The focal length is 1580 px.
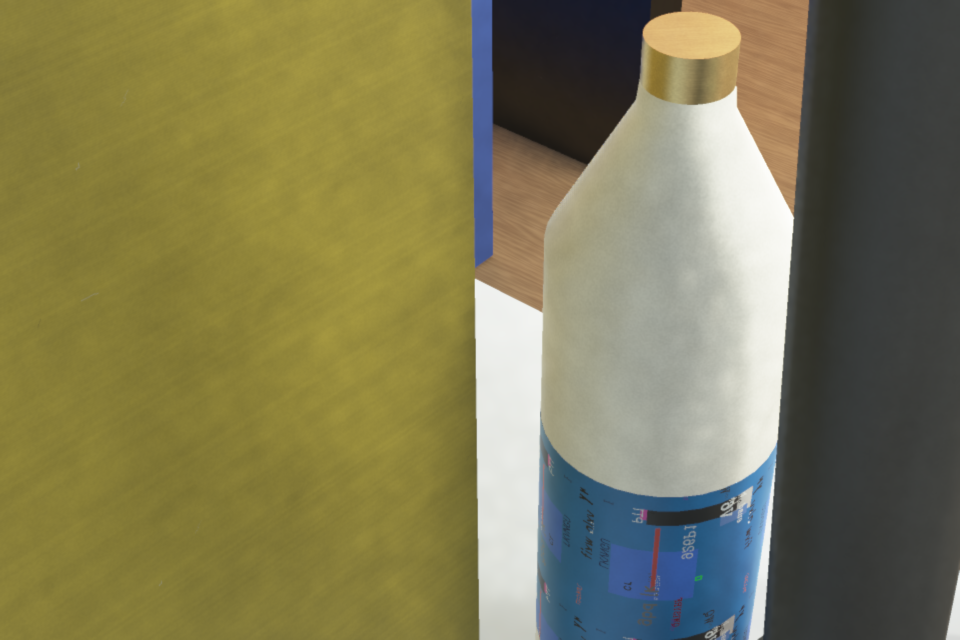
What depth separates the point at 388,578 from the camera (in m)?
0.550

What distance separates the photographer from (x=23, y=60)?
0.346 metres

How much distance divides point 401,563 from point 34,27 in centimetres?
26.4

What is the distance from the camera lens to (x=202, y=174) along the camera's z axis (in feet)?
1.312

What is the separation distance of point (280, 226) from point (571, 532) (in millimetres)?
204

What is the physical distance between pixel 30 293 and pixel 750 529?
0.990 ft

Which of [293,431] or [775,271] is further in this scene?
[775,271]

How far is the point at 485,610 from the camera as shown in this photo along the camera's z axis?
2.336 ft

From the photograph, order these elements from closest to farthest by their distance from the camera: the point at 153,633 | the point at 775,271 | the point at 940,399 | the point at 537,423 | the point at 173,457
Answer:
the point at 940,399 < the point at 173,457 < the point at 153,633 < the point at 775,271 < the point at 537,423

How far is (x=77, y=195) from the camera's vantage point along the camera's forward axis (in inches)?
14.71

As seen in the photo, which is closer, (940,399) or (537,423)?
(940,399)

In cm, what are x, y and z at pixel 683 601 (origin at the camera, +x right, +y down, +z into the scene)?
(7.5, 10.4, 58.5)

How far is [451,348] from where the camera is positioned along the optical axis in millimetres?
515

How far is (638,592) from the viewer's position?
1.908 feet

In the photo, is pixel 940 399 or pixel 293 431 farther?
pixel 293 431

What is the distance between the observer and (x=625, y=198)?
50.1 centimetres

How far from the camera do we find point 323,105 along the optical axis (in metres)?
0.421

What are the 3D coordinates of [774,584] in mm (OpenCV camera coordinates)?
(85, 77, 458)

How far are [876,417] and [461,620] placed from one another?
257mm

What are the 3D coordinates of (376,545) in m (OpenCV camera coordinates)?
(-0.035, 0.076, 0.535)

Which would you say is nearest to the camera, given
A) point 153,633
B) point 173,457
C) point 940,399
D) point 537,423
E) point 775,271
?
point 940,399

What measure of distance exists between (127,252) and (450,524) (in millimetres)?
207

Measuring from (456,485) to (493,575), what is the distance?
0.184 m
